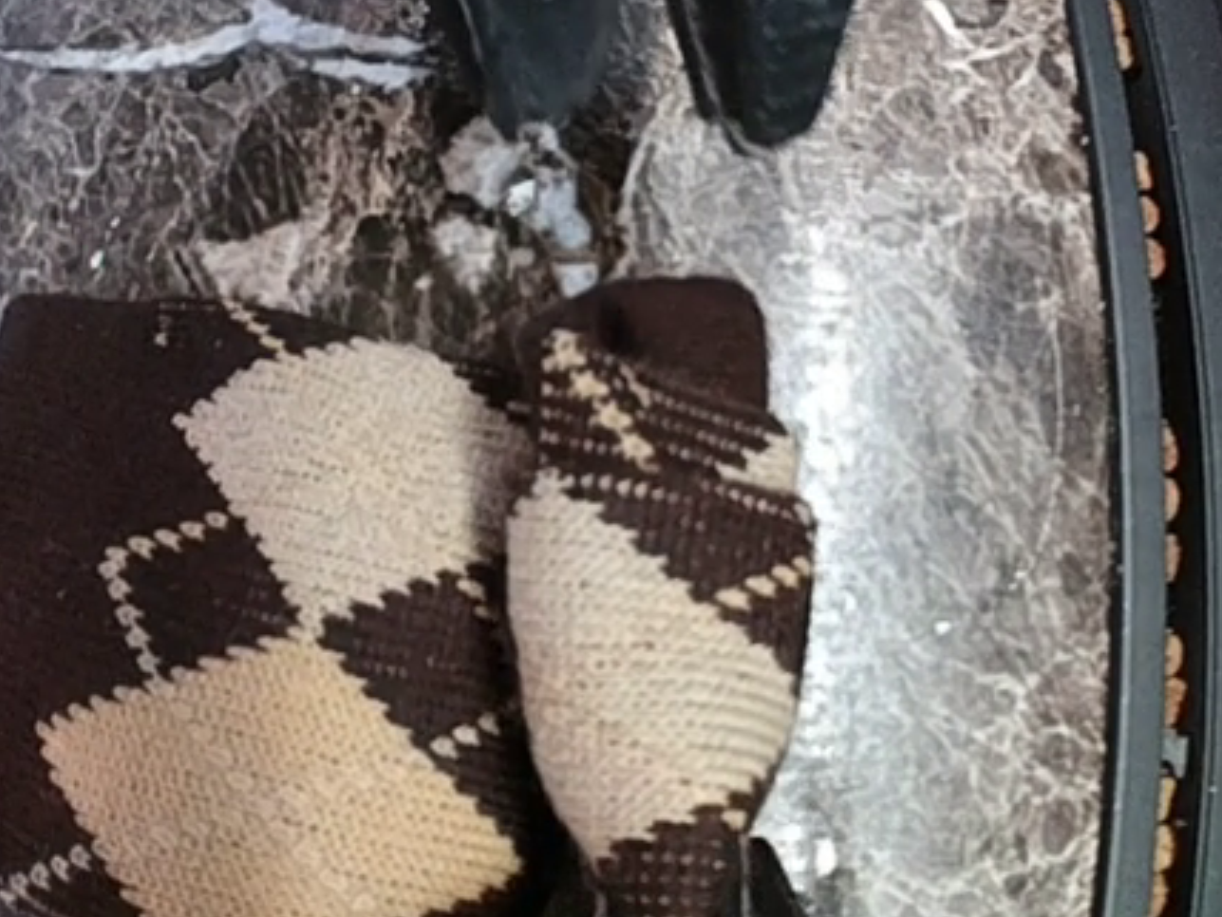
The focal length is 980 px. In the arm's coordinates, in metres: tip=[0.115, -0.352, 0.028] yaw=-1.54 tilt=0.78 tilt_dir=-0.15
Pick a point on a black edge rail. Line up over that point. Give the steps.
Black edge rail: at (1192, 109)
Where the gripper would land: (672, 872)
Offset right in the picture ≈ 0.106 m
Offset up in the picture ≈ 0.117 m
Picture right, in the arm's axes = (cos(yaw), sin(yaw)) = (cos(-1.54), sin(-1.54)) = (0.031, -1.000)
Picture up, in the arm's axes = (-sin(yaw), cos(yaw)) = (1.000, 0.031)
Move = offset right × picture right + offset up × picture up = 0.106 × (0.031, -1.000) + 0.117 × (1.000, 0.031) = (0.120, -0.102) m
Target = tip + move = (0.115, -0.352) + (0.120, -0.102) = (0.235, -0.454) m
Distance to move = √(0.120² + (-0.102)²) = 0.157 m
Lined up before the move (within 0.02 m)? 0.157 ≥ 0.02, so no
